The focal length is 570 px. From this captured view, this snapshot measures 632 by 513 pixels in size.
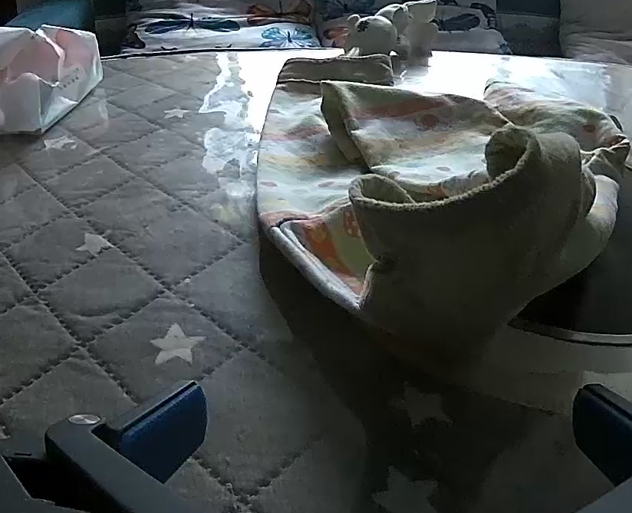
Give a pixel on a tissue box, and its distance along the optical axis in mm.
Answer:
(27, 85), 406 mm

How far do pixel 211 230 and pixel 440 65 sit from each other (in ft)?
1.21

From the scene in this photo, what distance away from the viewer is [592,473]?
18.5cm

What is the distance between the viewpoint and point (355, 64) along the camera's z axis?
478 millimetres

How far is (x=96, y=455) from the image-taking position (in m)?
0.09

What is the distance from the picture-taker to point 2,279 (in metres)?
0.28

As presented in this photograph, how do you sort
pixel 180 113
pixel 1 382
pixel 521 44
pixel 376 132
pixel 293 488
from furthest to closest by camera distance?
pixel 521 44 > pixel 180 113 > pixel 376 132 > pixel 1 382 > pixel 293 488

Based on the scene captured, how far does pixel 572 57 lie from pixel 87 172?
5.706 feet

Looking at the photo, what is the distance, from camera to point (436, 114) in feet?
1.26

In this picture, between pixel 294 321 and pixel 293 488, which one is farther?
pixel 294 321

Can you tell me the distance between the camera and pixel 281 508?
181mm

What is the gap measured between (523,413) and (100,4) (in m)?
1.85

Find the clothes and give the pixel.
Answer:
(434, 177)

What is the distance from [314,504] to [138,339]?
112mm

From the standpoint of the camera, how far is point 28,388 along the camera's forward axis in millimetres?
221

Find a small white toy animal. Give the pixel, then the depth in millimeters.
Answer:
(390,27), 537 millimeters

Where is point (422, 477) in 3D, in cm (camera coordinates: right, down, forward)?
(3.6, 7.9, 19.0)

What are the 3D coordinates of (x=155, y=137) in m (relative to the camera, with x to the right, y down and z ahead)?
(-0.124, -0.089, 0.416)

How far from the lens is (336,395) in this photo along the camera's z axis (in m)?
0.22

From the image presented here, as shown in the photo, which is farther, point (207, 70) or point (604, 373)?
point (207, 70)

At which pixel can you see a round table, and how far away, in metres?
(4,246), 0.304 metres
